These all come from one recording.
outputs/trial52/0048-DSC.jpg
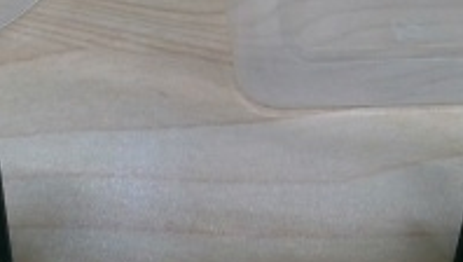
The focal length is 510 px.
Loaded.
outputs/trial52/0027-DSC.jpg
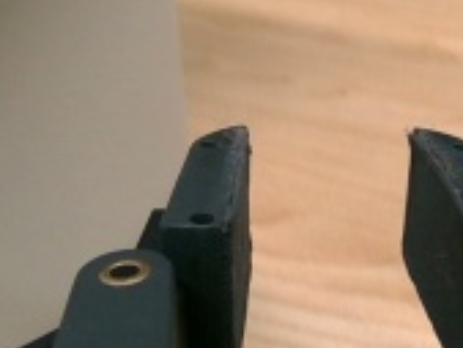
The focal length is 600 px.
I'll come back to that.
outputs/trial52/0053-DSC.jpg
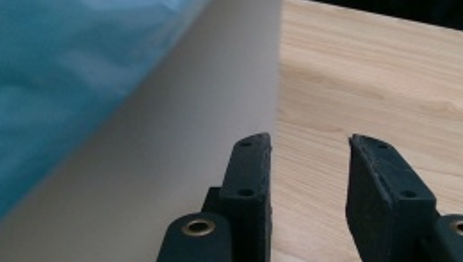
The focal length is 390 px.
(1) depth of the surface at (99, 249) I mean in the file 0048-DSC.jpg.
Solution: Its depth is about 9.8 cm.
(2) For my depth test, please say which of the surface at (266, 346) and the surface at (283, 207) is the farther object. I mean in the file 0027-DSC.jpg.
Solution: The surface at (283, 207), it's more distant.
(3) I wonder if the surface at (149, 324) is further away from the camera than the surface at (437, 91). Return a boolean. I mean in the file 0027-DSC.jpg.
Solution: false
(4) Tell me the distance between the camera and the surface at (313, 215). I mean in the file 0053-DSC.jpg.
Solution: Somewhere near 20.6 cm.
